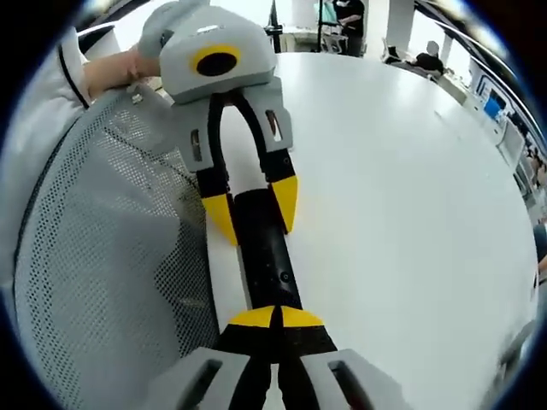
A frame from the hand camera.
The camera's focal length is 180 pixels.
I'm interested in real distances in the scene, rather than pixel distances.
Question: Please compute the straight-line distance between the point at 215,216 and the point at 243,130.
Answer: roughly 15.5 centimeters

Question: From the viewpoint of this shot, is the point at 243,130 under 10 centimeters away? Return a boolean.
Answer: False

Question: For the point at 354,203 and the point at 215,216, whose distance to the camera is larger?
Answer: The point at 354,203, I'd say.

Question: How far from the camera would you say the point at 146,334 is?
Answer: Its depth is about 9.7 centimeters.

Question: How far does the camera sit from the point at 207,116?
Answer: Around 11.6 centimeters.

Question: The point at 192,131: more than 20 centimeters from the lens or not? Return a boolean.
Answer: False

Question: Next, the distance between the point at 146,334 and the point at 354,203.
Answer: Around 23.0 centimeters.

